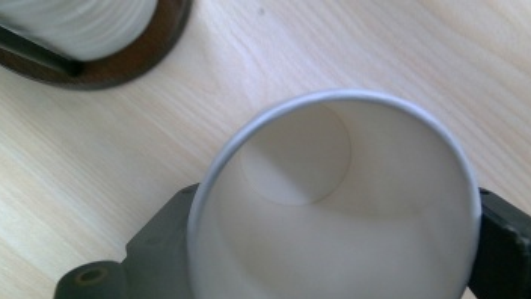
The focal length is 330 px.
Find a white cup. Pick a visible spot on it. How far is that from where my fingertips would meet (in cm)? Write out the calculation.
Where the fingertips would meet: pixel (326, 205), depth: about 11.2 cm
White cup: pixel (334, 222), depth: about 12.4 cm
Ahead = object depth - fingertip depth = 12.4 - 11.2 = 1.2 cm
Right of the fingertips: about 0.4 cm
Down from the fingertips: about 0.7 cm
Straight-line distance = sqrt(ahead^2 + right^2 + down^2) = sqrt(1.2^2 + 0.4^2 + 0.7^2) = 1.4 cm
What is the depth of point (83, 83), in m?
0.148
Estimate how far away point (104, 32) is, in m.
0.132
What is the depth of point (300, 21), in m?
0.168
